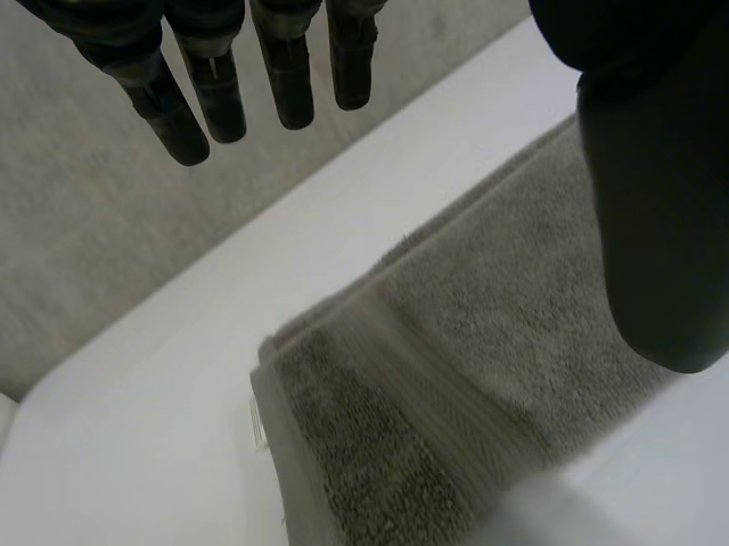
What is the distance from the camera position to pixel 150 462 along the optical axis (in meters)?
0.35

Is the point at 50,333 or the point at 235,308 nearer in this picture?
the point at 235,308

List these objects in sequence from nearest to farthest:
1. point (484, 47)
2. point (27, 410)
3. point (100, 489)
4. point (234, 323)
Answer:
point (100, 489), point (234, 323), point (27, 410), point (484, 47)

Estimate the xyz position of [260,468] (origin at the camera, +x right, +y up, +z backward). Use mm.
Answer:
(-71, -129, -300)

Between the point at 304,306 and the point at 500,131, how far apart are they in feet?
0.91

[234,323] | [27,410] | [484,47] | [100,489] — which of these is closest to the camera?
[100,489]

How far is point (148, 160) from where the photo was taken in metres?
0.56

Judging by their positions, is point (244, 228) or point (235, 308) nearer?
point (235, 308)

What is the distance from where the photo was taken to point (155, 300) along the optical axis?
587 mm

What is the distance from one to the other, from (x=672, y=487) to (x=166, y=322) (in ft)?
1.63

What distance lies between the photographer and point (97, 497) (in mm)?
355

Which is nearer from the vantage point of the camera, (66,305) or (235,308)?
(235,308)

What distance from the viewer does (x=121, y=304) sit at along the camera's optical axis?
598mm

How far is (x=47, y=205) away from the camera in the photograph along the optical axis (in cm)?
52.4

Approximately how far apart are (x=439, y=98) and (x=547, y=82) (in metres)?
0.17

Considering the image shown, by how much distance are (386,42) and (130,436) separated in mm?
590

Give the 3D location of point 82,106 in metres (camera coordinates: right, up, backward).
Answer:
(-0.324, 0.196, -0.507)

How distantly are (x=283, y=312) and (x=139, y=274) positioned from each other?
28.7 centimetres

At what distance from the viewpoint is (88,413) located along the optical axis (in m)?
0.46

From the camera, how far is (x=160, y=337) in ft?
1.65

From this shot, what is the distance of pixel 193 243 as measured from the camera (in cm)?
61.3

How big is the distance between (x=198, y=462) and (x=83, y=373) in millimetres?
296

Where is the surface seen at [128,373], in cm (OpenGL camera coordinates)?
(-25.5, -10.4, -47.8)
